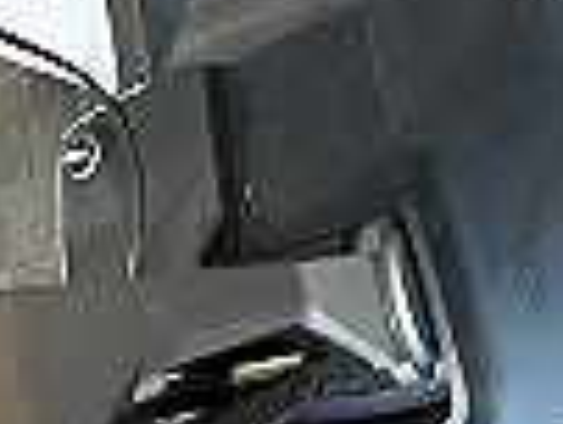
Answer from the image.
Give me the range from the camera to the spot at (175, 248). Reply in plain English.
Close to 52.1cm.

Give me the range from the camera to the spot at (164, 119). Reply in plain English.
Close to 56.3cm.

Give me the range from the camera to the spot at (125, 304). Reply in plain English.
Close to 15.1cm.

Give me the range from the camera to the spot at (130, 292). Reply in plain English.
Close to 15.5cm.

